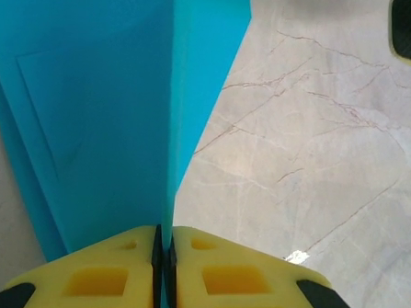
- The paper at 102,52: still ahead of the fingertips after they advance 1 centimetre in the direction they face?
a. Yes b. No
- a. Yes
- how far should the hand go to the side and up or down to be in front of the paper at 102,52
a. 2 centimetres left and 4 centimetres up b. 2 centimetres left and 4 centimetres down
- a. 2 centimetres left and 4 centimetres up
